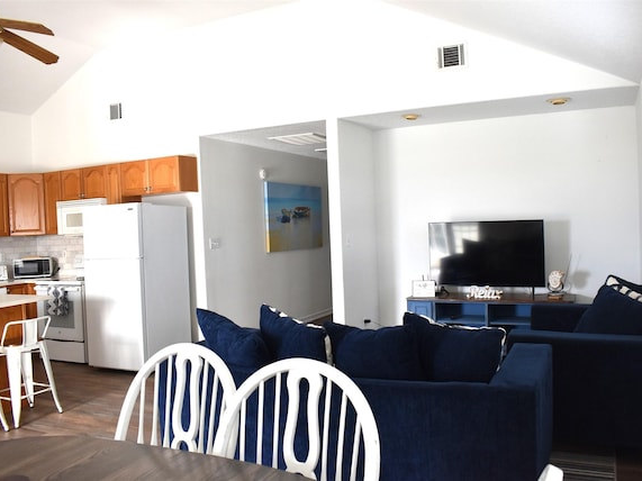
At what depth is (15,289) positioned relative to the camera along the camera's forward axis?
637cm

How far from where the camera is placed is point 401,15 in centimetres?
496

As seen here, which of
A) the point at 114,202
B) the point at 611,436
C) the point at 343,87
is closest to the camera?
the point at 611,436

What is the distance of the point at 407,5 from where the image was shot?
4759mm

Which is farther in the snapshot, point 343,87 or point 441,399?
point 343,87

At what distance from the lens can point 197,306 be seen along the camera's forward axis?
603cm

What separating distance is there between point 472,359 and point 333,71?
3596 mm

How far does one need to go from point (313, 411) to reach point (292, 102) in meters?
4.31

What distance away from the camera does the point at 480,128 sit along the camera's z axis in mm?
5590

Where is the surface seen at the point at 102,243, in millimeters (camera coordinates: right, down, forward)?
(-2169, 28, 5589)

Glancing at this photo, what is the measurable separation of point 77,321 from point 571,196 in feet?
17.1

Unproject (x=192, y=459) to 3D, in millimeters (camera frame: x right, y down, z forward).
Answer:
(-318, 544, 1391)

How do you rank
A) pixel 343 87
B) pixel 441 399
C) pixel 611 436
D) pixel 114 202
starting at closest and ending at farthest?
pixel 441 399
pixel 611 436
pixel 343 87
pixel 114 202

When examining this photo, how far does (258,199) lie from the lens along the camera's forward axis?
22.3 feet

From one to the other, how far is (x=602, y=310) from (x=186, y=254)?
13.5 ft

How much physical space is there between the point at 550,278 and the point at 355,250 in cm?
186

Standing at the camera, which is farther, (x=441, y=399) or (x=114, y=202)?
(x=114, y=202)

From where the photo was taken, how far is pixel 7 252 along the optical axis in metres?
6.95

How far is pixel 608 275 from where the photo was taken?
475 centimetres

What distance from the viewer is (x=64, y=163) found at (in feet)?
22.5

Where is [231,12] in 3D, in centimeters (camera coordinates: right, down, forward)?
(-89, -226, 553)

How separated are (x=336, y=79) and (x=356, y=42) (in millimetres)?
379

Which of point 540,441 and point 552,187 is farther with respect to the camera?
point 552,187
